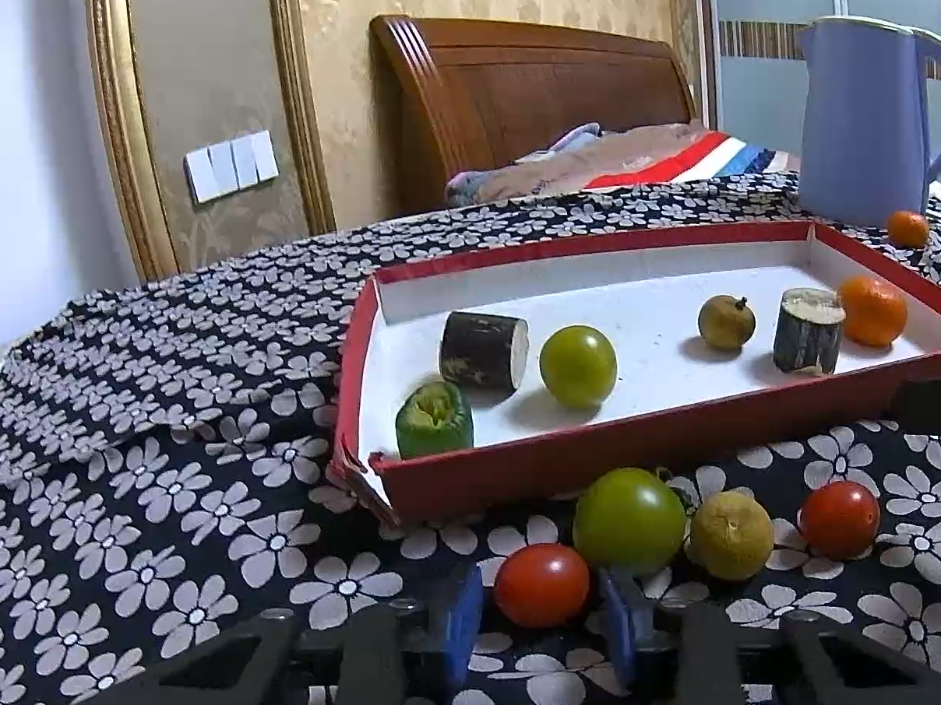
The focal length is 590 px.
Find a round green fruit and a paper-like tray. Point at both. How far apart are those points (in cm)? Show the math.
Round green fruit: at (629, 524), depth ≈ 16.9 cm
Paper-like tray: at (638, 299), depth ≈ 34.8 cm
Gap in the image plane ≈ 11.5 cm
Depth gap = 34.8 - 16.9 = 17.9 cm
Total distance = √(gap in the image plane² + depth gap²) = √(11.5² + 17.9²) = 21.3 cm
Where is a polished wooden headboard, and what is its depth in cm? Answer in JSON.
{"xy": [491, 92], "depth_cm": 126.2}
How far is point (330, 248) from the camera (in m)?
0.54
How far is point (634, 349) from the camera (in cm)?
29.5
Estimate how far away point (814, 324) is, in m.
0.25
